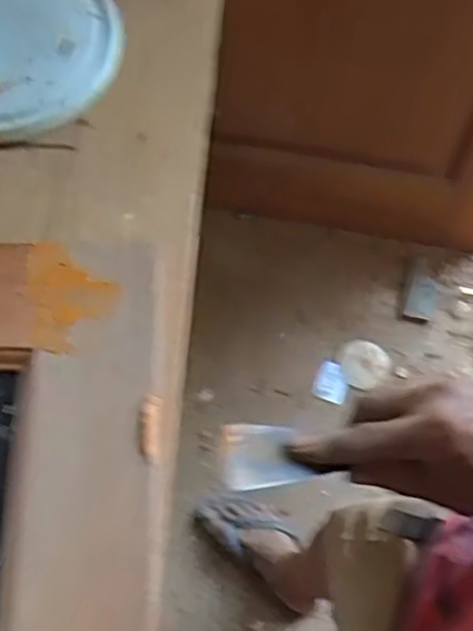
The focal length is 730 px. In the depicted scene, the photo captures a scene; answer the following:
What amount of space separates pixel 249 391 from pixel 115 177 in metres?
0.906

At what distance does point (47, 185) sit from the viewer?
498mm

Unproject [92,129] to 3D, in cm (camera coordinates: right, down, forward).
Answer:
(-10.2, -13.2, 51.9)

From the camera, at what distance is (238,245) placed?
5.008ft

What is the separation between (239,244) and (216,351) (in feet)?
0.830

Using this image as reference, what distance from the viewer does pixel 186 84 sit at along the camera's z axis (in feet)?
1.763

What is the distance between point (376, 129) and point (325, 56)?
0.542 feet

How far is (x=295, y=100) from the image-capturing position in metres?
1.298

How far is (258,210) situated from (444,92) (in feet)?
1.489

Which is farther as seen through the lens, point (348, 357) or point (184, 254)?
point (348, 357)

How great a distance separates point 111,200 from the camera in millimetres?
492

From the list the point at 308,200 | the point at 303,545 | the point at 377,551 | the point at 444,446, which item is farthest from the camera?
the point at 308,200

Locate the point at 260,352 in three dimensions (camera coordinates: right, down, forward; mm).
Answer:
(47, 72, 1419)

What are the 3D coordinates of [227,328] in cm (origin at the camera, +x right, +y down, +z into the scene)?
(-1.8, 2.7, 143.4)

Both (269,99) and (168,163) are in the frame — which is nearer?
(168,163)

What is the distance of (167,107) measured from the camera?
0.529 metres

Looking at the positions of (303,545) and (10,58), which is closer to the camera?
(10,58)

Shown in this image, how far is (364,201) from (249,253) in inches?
9.82

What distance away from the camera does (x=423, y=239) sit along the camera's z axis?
1.535m

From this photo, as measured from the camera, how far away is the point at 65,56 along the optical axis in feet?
1.743

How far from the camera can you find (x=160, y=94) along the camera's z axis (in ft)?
1.760

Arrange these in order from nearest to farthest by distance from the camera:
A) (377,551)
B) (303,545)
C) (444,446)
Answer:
(444,446), (377,551), (303,545)

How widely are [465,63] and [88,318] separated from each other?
97.3 cm
